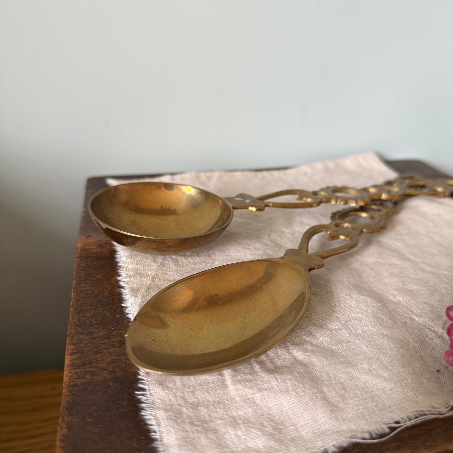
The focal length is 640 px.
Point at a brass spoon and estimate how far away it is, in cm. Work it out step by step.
Location: (237, 306)
Edge pixels: (133, 362), (385, 215)
Span in pixels = √((385 - 133)² + (362 - 215)²) = 292 px
Actual span ≈ 11.0 cm
Distance from the camera = focal length · actual span / span in pixels = 640 · 11.0 / 292 = 24.1 cm
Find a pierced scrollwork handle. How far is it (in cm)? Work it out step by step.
Location: (263, 203)
Edge pixels: (227, 200), (321, 198)
Span in pixels = √((321 - 227)² + (200 - 198)²) = 94 px
Actual span ≈ 4.5 cm
Distance from the camera = focal length · actual span / span in pixels = 640 · 4.5 / 94 = 30.6 cm
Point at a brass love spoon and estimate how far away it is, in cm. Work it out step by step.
Location: (179, 213)
Edge pixels: (92, 218), (362, 198)
Span in pixels = √((362 - 92)² + (218 - 198)²) = 271 px
Actual span ≈ 12.5 cm
Distance from the camera = focal length · actual span / span in pixels = 640 · 12.5 / 271 = 29.5 cm
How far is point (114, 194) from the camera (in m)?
0.30
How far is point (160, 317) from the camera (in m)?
0.23
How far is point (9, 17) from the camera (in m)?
0.31
